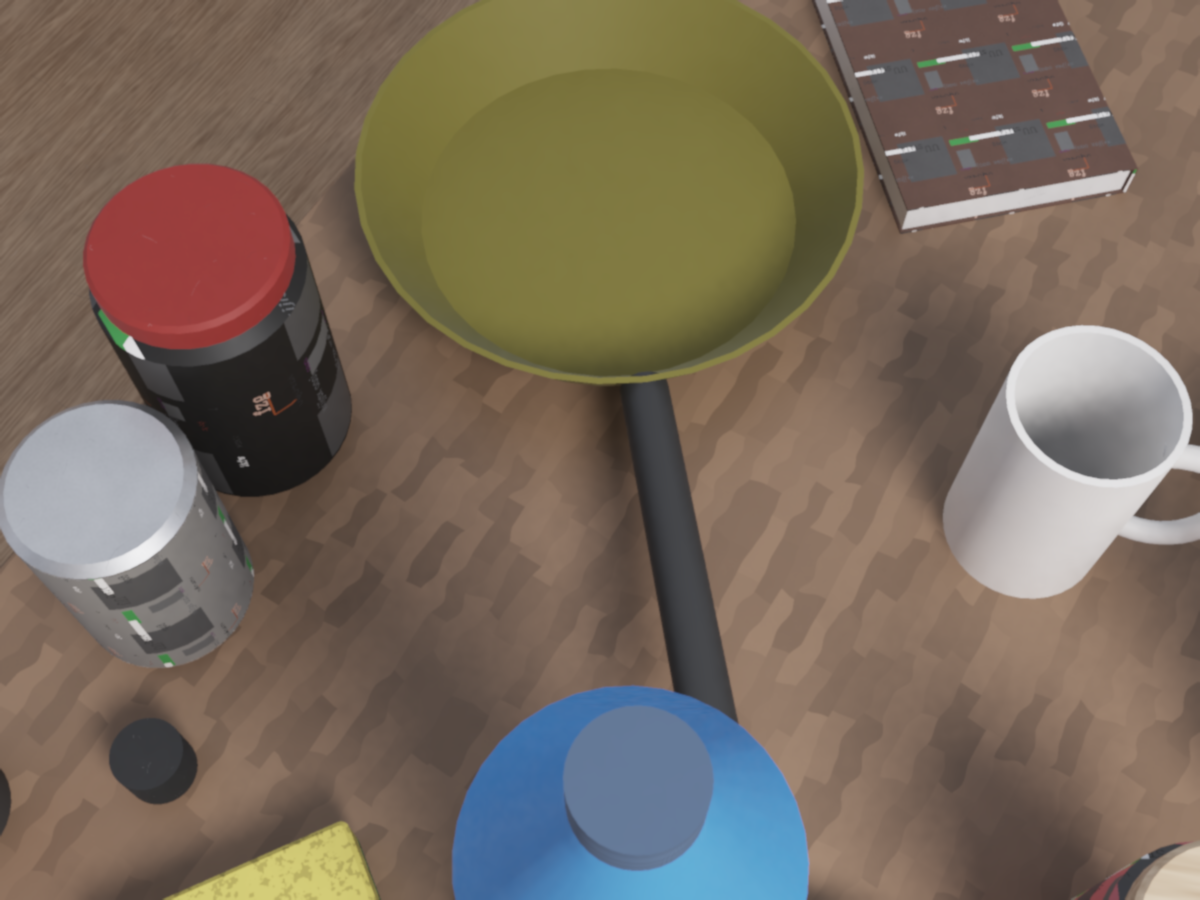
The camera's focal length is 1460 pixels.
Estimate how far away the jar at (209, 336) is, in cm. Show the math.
Real size ~ 8.3 cm
Edge pixels: (132, 381), (314, 277)
Apparent size = sqrt((314 - 132)**2 + (381 - 277)**2) = 210 px
Distance = focal length * real size / apparent size = 1460 * 8.3 / 210 = 57.7 cm
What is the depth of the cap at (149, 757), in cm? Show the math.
Real size ~ 3.6 cm
Edge pixels: (122, 730), (184, 792)
Apparent size = sqrt((184 - 122)**2 + (792 - 730)**2) = 88 px
Distance = focal length * real size / apparent size = 1460 * 3.6 / 88 = 59.7 cm
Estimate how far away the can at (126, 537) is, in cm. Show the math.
Real size ~ 7.3 cm
Edge pixels: (59, 599), (202, 468)
Apparent size = sqrt((202 - 59)**2 + (599 - 468)**2) = 194 px
Distance = focal length * real size / apparent size = 1460 * 7.3 / 194 = 54.9 cm
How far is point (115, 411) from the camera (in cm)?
55.5
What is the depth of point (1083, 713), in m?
0.62
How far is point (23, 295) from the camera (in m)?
1.62
